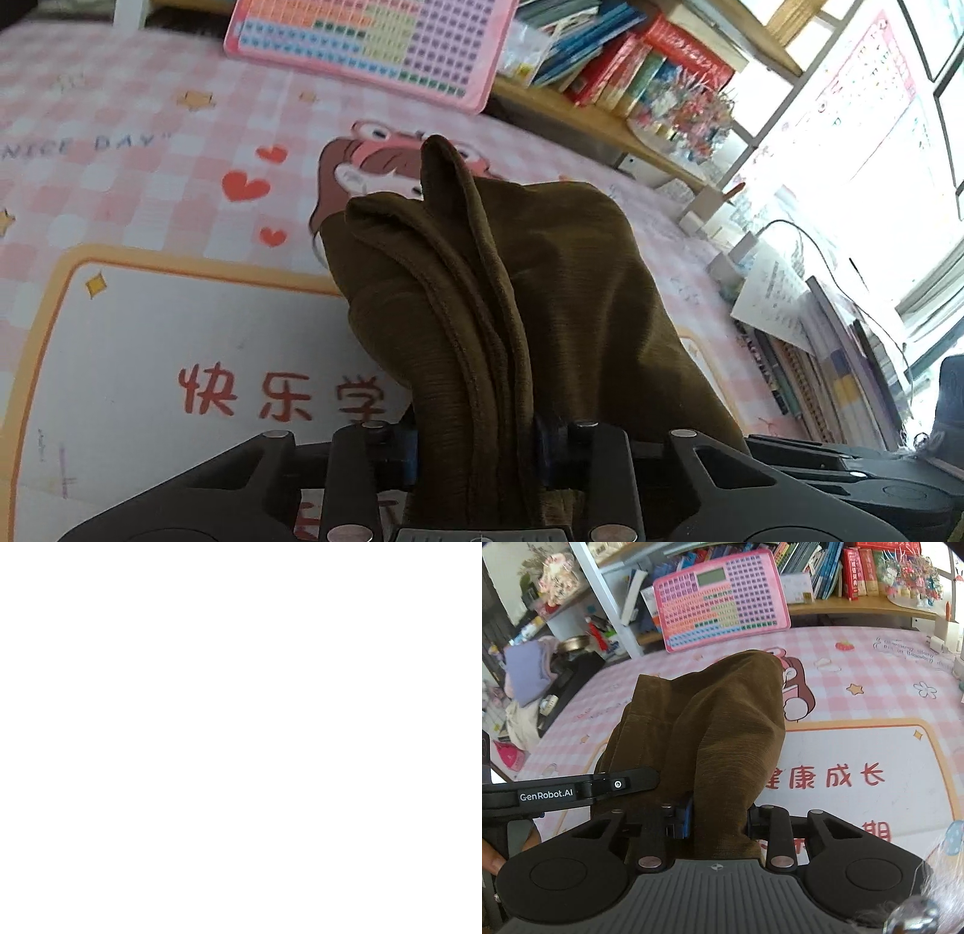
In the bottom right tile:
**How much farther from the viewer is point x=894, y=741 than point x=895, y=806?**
Just about 0.041 m.

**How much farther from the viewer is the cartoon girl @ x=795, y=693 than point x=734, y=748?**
Just about 0.174 m.

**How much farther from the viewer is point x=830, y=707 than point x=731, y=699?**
Just about 0.117 m.

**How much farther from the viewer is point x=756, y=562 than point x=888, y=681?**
Just about 0.138 m.

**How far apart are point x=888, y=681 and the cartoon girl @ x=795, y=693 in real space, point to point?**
0.152 m

